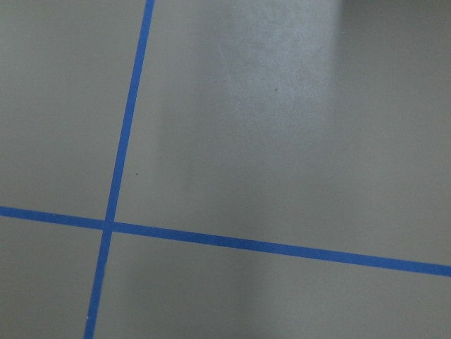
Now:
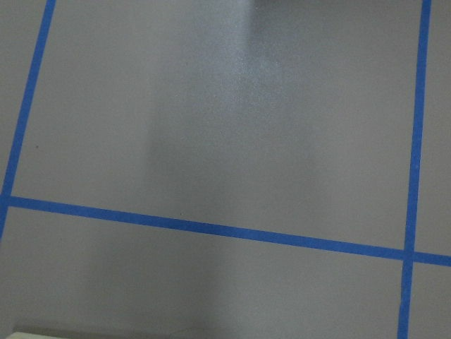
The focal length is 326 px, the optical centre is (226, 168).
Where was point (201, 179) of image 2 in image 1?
[294, 205]
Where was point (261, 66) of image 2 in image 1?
[350, 92]
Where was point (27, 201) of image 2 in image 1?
[129, 227]
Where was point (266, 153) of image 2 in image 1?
[359, 178]
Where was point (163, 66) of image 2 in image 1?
[253, 94]
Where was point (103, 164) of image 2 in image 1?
[199, 191]
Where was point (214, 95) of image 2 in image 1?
[304, 122]
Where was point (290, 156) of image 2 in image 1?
[384, 181]
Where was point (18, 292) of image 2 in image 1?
[123, 314]
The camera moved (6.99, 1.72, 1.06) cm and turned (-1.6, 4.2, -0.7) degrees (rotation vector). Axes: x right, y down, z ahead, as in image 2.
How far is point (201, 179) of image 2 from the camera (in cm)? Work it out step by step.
Match in image 1: (294, 205)
Lens distortion: small
Without the rotation = (294, 205) rotated by (1.6, -4.2, 0.7) degrees = (269, 196)
Parallax in x = 269 − 201 = 68 px
Pixels from centre = 269 − 226 = 43 px
Depth = (focal length × move right − pixels from centre × move ahead) / parallax = (326 × 6.99 − 43 × 1.06) / 68 = (2278.74 − 45.58) / 68 = 2233.16 / 68 = 32.8 cm
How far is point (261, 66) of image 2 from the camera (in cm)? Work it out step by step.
Match in image 1: (350, 92)
Lens distortion: small
Without the rotation = (350, 92) rotated by (1.6, -4.2, 0.7) degrees = (325, 86)
Parallax in x = 325 − 261 = 64 px
Pixels from centre = 325 − 226 = 99 px
Depth = (focal length × move right − pixels from centre × move ahead) / parallax = (326 × 6.99 − 99 × 1.06) / 64 = (2278.74 − 104.94) / 64 = 2173.8 / 64 = 34.0 cm
